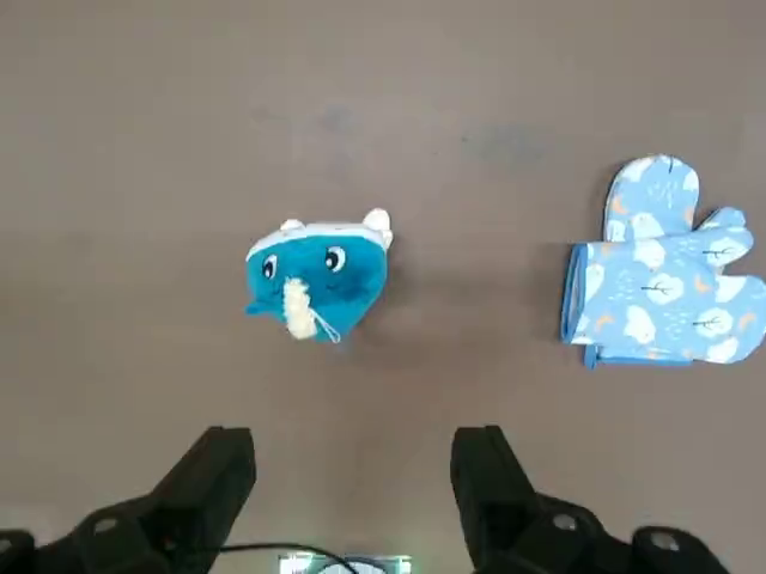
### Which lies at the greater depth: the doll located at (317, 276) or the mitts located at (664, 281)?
The mitts is deeper.

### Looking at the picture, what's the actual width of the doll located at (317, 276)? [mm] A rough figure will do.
roughly 134 mm

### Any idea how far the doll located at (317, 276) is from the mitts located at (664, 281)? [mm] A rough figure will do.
roughly 425 mm

